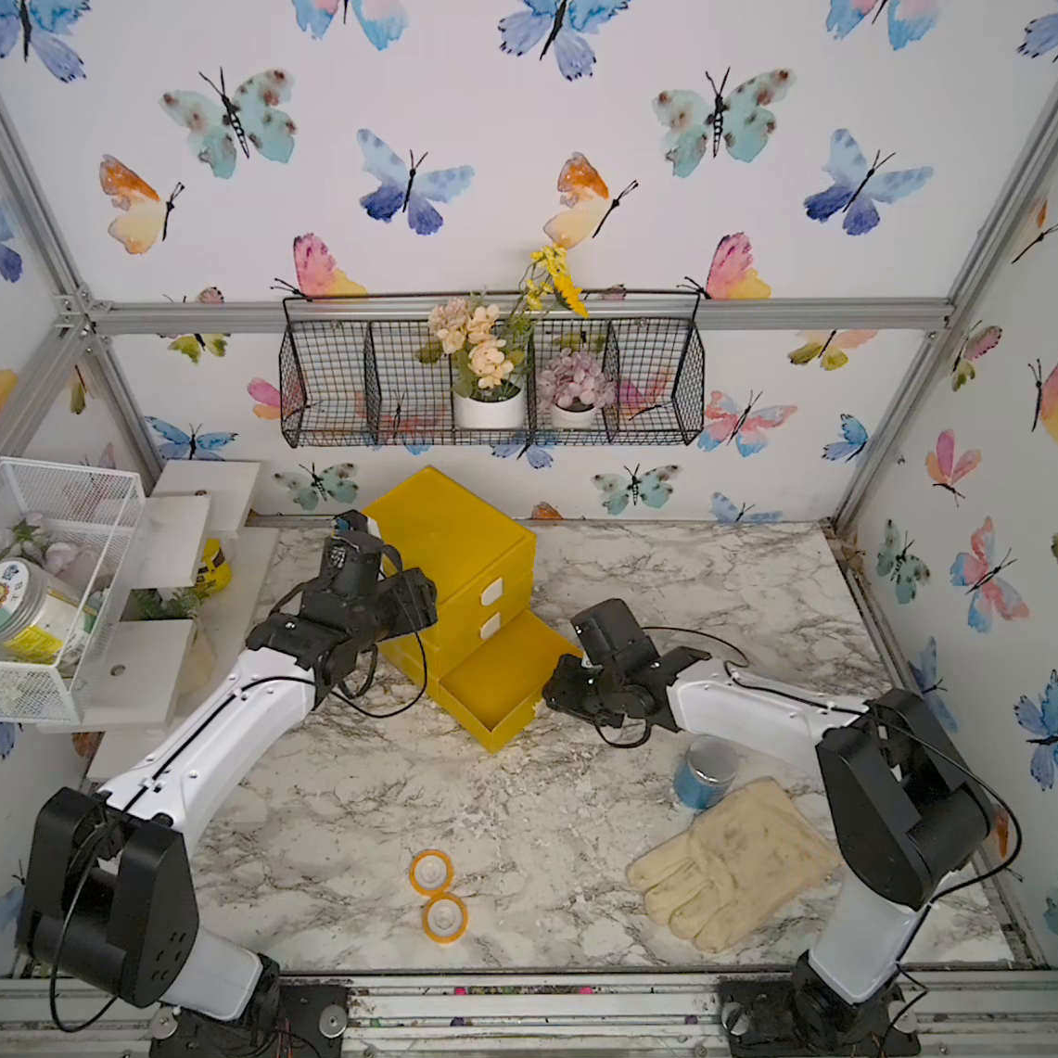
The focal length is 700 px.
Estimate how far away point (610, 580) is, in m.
1.16
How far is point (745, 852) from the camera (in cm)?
86.9
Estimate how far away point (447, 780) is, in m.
0.94
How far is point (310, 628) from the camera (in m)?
0.62
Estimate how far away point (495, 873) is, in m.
0.86
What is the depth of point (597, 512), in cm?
125.6
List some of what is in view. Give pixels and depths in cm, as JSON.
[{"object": "cream work glove", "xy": [708, 879], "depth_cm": 84.7}, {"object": "yellow toy figure", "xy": [214, 569], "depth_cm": 108.1}, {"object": "white stepped shelf", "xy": [196, 592], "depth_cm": 96.8}, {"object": "white pot green plant", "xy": [143, 605], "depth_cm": 96.6}, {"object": "aluminium front rail", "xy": [631, 1017], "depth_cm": 76.9}, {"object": "clear mesh box", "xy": [62, 541], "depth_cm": 76.2}]
